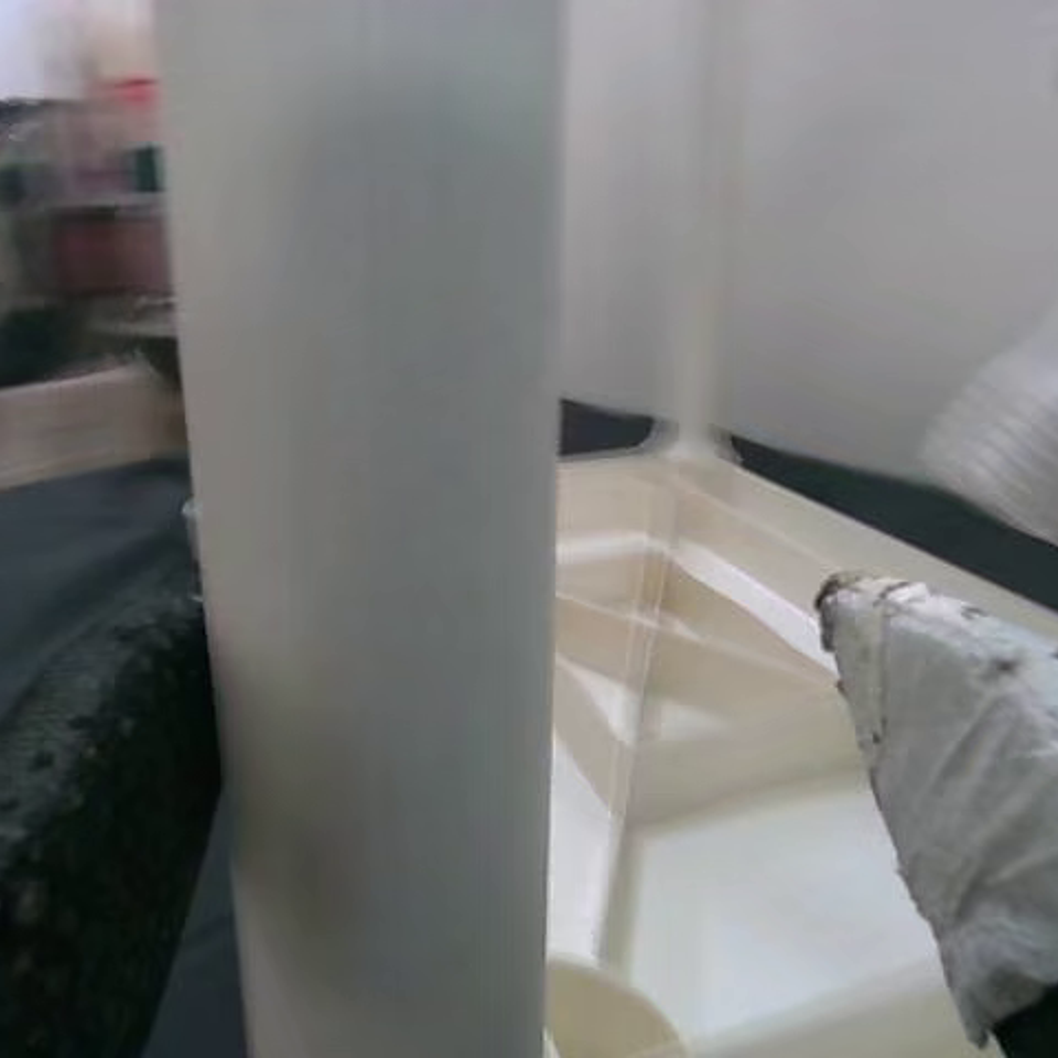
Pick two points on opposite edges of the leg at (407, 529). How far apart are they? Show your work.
True size ≈ 3.1 cm
Edges: (201, 529), (554, 529)
Apparent size = 554 − 201 = 353 px
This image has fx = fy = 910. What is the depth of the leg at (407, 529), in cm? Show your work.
Depth = focal length × true size / apparent size = 910 × 3.1 / 353 = 8.0 cm
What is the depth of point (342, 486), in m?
0.072
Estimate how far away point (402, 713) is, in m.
0.077
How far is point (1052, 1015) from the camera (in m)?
0.064
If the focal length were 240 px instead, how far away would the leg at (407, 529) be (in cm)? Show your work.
Depth = focal length × true size / apparent size = 240 × 3.1 / 353 = 2.1 cm
